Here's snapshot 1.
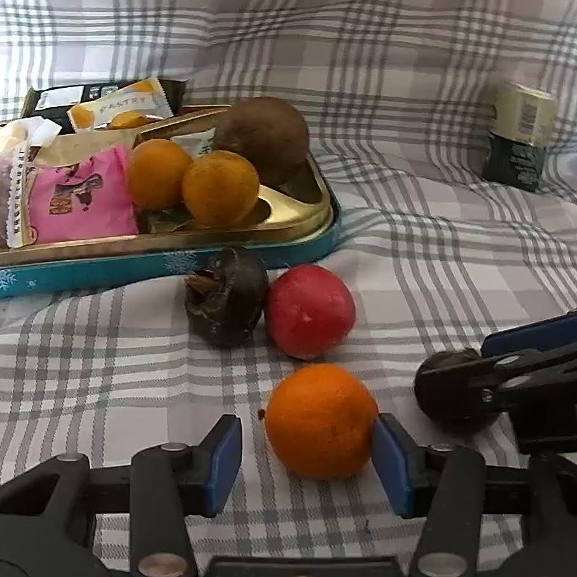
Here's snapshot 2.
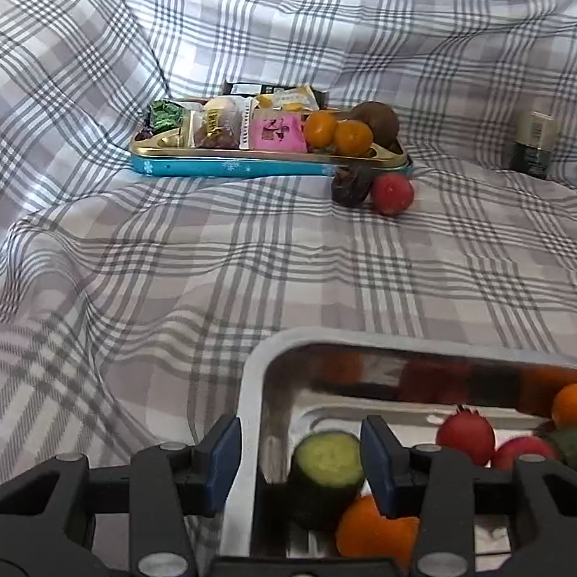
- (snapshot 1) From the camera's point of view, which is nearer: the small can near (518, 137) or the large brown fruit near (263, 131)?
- the large brown fruit
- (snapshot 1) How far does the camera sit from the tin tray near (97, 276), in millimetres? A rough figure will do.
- The camera is 226 millimeters from the tin tray near (97, 276).
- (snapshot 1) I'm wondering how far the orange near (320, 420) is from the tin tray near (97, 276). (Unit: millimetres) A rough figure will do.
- Best guess: 144 millimeters.
